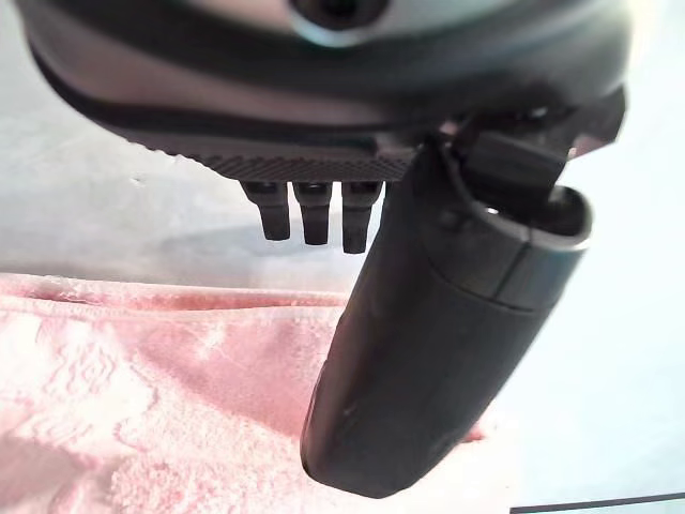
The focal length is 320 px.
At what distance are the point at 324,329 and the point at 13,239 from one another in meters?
0.212

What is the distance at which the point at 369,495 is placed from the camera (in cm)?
8.4

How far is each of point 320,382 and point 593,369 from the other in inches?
11.27

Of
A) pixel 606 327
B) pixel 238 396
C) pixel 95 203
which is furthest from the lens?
pixel 606 327

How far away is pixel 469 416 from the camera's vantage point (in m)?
0.063

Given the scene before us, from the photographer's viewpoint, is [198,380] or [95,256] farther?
[95,256]

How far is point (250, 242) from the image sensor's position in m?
0.228

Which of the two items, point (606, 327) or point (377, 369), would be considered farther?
point (606, 327)

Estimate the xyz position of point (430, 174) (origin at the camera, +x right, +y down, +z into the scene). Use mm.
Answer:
(14, -15, 53)

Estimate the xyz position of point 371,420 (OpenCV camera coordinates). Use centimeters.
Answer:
(0.6, 3.3, 7.0)

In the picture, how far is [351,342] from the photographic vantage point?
0.226 feet

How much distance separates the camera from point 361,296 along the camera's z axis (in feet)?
0.217

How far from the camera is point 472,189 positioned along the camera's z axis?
0.052 meters

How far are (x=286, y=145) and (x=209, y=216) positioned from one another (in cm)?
18.3

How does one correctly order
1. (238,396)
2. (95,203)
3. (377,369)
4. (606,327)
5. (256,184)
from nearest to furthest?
(377,369)
(256,184)
(238,396)
(95,203)
(606,327)

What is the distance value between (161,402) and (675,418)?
41.1cm

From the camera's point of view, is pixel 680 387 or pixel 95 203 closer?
pixel 95 203

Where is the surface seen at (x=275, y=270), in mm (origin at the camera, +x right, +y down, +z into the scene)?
(-48, 2, 231)

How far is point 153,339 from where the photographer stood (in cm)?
17.3

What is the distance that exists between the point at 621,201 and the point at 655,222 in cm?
3.8

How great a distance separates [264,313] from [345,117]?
0.137m

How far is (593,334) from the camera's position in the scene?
0.266 metres

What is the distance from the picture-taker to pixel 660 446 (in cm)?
28.0
